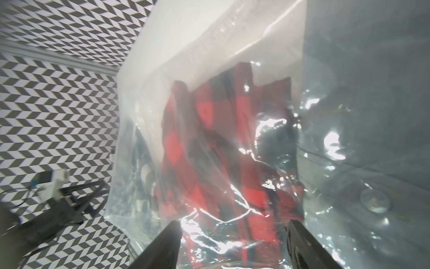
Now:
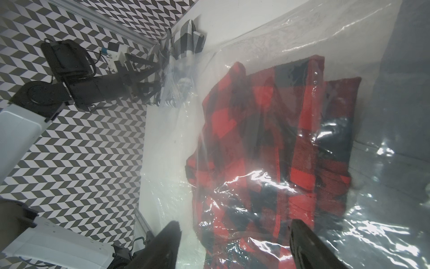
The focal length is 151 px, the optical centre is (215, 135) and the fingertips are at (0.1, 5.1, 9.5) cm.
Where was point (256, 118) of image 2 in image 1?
[201, 137]
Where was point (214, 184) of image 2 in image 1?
[177, 215]
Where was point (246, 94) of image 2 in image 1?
[190, 113]
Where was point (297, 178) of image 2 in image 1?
[250, 197]
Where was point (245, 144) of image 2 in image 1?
[196, 167]
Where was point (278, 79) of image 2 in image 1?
[214, 92]
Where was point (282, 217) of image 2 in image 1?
[246, 241]
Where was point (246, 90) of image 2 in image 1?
[190, 108]
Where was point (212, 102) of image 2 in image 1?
[165, 126]
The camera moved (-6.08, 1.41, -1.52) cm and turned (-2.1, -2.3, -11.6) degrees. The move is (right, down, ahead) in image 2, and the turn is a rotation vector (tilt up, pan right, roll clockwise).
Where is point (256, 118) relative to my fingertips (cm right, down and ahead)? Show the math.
In image 1: (201, 137)
Lens distortion: small
Corrected for the turn = (201, 137) rotated by (2.1, 2.3, 11.6) degrees = (207, 129)
Disparity in x = 207 - 256 = -49 px
Pixels from centre = 207 - 215 = -8 px
Depth = (focal length · move right - pixels from centre · move ahead) / disparity = (151 · (-6.08) - (-8) · (-1.52)) / (-49) = (-918.08 - 12.16) / (-49) = -930.24 / (-49) = 19.0 cm
Right of the camera ≈ 5.1 cm
Down from the camera ≈ -2.0 cm
From the fingertips = (right, down, depth) - fingertips = (5.1, -2.0, 19.0) - (0.1, 5.1, 9.5) = (5.0, -7.1, 9.5) cm
Between the fingers? no
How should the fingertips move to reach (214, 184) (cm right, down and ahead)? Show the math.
In image 1: (177, 215)
Lens distortion: small
Corrected for the turn = (177, 215) rotated by (2.1, 2.3, 11.6) degrees = (170, 199)
Disparity in x = 170 - 214 = -44 px
Pixels from centre = 170 - 215 = -45 px
Depth = (focal length · move right - pixels from centre · move ahead) / disparity = (151 · (-6.08) - (-45) · (-1.52)) / (-44) = (-918.08 - 68.4) / (-44) = -986.48 / (-44) = 22.4 cm
Right of the camera ≈ -0.1 cm
Down from the camera ≈ 6.8 cm
From the fingertips = (right, down, depth) - fingertips = (-0.1, 6.8, 22.4) - (0.1, 5.1, 9.5) = (-0.2, 1.7, 12.9) cm
Between the fingers? no
